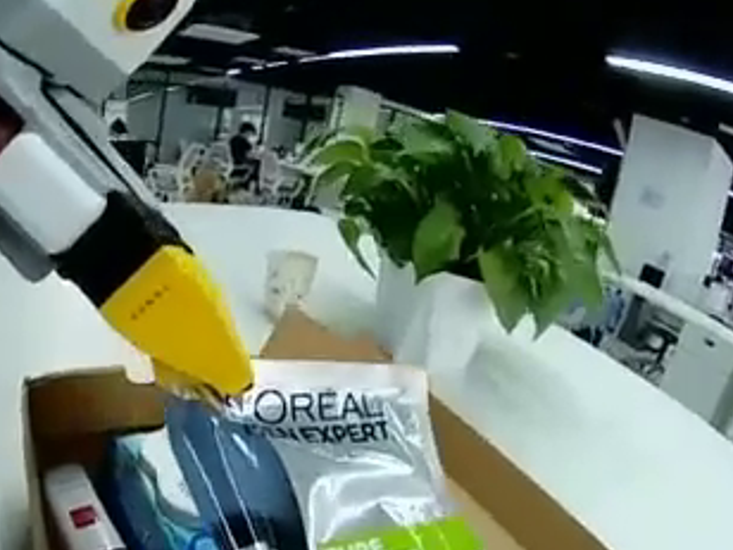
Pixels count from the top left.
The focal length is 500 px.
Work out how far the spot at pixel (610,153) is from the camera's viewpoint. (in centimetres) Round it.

535 centimetres

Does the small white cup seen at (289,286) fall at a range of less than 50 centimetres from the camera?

no

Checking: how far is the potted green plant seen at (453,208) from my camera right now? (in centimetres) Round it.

50 centimetres

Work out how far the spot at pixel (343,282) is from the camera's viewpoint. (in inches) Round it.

36 inches

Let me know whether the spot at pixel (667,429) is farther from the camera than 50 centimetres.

yes

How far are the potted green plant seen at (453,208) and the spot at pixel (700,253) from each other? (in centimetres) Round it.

506 centimetres

